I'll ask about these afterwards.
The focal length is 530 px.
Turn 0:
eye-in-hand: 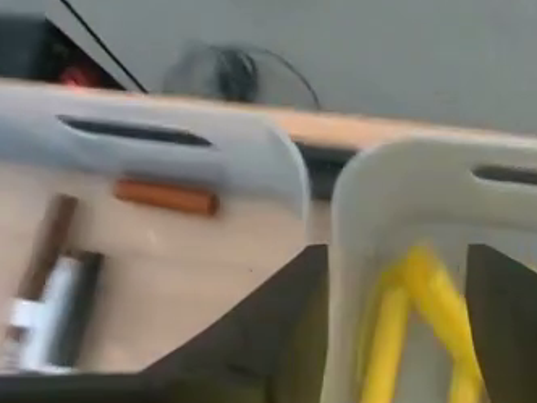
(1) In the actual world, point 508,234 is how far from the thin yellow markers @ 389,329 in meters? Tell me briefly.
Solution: Just about 0.061 m.
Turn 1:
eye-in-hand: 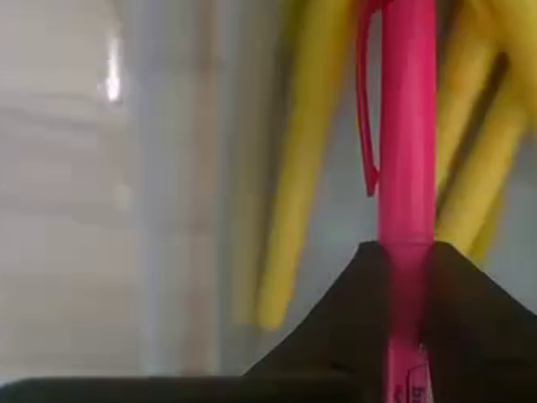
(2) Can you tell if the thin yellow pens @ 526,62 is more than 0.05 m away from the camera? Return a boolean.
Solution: True
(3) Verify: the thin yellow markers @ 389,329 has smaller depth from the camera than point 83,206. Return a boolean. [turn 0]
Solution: True
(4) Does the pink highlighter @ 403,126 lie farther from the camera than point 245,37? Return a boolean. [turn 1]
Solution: False
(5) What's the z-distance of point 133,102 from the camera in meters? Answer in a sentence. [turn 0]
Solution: The camera is 0.176 m from point 133,102.
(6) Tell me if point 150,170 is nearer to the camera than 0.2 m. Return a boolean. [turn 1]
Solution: True
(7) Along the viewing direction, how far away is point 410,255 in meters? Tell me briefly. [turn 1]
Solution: Around 0.098 m.
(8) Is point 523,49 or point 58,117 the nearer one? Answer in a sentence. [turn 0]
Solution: That would be point 58,117.
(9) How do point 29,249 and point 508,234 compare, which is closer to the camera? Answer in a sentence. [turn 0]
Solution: Pretty sure it's point 508,234.
